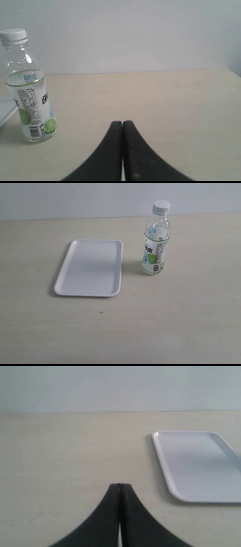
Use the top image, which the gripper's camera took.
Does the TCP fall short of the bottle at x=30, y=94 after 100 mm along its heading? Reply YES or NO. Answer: YES.
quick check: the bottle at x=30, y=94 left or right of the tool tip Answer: From what I can see, left.
